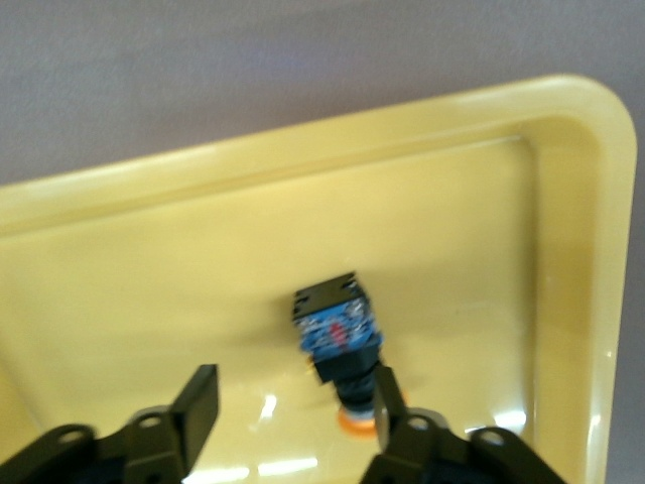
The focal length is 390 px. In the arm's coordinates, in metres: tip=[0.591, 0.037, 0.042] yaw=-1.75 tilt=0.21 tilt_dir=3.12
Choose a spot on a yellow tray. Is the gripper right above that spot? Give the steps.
Yellow tray: pixel (476, 207)
Spot straight below the gripper: (300, 329)
Error right in the picture ~ 0.086 m
Error up in the picture ~ 0.065 m
Picture right, in the arm's axes = (cos(yaw), sin(yaw)) = (cos(-1.75), sin(-1.75)) = (-0.178, -0.984)
Picture up, in the arm's axes = (-sin(yaw), cos(yaw)) = (0.984, -0.178)
Move = error right * picture right + error up * picture up = 0.086 * (-0.178, -0.984) + 0.065 * (0.984, -0.178) = (0.049, -0.096) m
Target = tip + move = (0.591, 0.037) + (0.049, -0.096) = (0.640, -0.059) m
Distance to move = sqrt(0.049**2 + (-0.096)**2) = 0.108 m
Lined up (within 0.02 m)? 0.108 >= 0.02, so no
